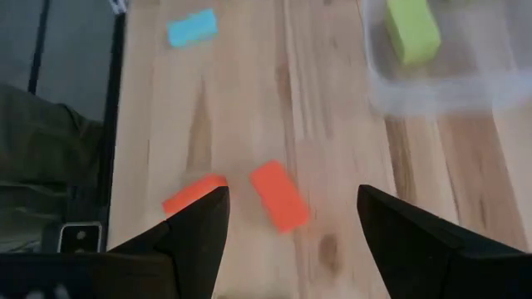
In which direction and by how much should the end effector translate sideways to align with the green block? Right: 112 mm.
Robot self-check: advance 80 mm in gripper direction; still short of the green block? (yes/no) Yes.
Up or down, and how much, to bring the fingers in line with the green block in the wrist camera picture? Up: 78 mm.
